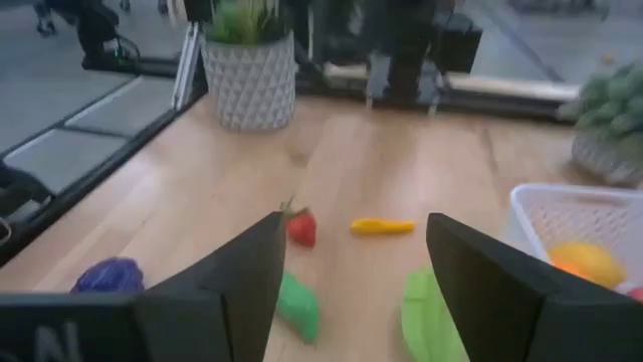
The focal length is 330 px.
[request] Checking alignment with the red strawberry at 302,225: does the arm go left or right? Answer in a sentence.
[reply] Aligning the TCP with the red strawberry at 302,225 requires a shift to the left.
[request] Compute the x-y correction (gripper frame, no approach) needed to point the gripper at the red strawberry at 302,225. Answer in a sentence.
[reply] Aligning the claw with the red strawberry at 302,225 in the gripper frame takes 1.1 inches to the left and 3.8 inches down.
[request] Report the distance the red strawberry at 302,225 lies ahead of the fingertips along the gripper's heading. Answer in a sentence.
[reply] Along the tool axis, the red strawberry at 302,225 sits beyond the tool tip by 7.2 inches.
